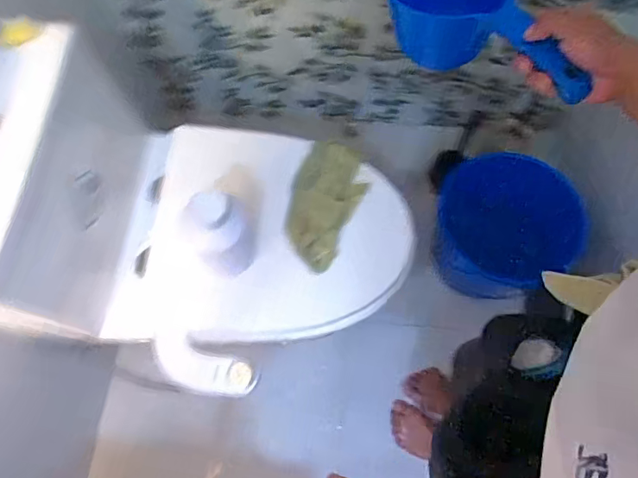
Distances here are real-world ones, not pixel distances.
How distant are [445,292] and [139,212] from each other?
808 millimetres

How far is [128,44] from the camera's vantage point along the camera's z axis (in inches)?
46.97

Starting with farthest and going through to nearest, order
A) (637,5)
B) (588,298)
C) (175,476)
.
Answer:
(175,476) → (637,5) → (588,298)

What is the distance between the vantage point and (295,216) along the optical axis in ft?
2.754

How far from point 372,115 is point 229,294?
78.0 centimetres

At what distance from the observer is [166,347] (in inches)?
33.73

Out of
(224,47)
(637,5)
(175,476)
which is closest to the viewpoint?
(637,5)

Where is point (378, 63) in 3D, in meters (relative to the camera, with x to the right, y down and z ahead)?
(0.151, -0.447, 1.209)

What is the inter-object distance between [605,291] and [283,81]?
100.3cm

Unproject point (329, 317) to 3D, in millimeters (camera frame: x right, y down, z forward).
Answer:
(18, 132, 863)

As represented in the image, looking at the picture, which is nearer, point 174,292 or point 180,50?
point 174,292

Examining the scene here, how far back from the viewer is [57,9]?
42.45 inches

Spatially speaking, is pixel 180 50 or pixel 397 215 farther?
pixel 180 50

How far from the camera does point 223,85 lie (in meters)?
1.331

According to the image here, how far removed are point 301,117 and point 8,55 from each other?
0.869m

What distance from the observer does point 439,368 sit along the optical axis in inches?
49.40

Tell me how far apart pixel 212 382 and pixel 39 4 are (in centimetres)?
91.4

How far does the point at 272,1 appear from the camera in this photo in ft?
3.398

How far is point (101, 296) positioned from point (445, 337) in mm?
825

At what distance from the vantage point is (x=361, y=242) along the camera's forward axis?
2.825ft

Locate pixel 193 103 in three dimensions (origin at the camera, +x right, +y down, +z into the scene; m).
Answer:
(-0.360, -0.394, 1.389)

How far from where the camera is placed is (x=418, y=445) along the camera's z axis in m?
1.185

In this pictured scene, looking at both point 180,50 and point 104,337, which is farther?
point 180,50
